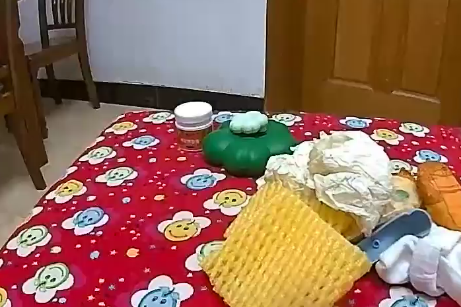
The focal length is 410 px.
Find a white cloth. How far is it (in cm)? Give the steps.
Position in the image: (438, 264)
Edges: (429, 295), (450, 230)
Apparent span = sqrt((450 - 429)**2 + (295 - 230)**2) = 68 px
True span ~ 4.3 cm
Distance from the camera = focal length * true span / apparent span = 410 * 4.3 / 68 = 25.9 cm
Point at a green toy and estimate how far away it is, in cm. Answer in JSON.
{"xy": [233, 150], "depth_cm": 38.0}
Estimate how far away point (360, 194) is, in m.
0.24
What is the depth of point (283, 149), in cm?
39.1
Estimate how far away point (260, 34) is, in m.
1.61
